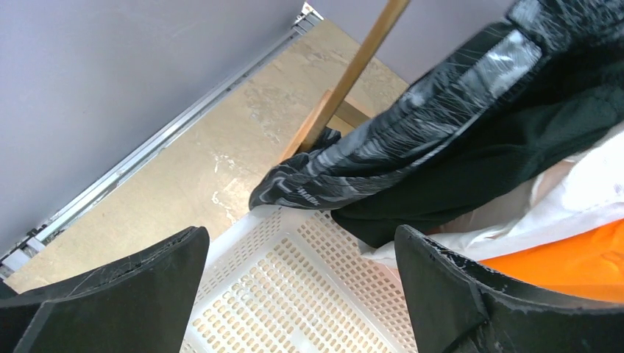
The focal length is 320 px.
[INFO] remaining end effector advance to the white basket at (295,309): 8.4 cm
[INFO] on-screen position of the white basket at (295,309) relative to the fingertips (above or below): below
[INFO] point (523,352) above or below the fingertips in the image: below
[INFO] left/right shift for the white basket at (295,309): left: 2.3 cm
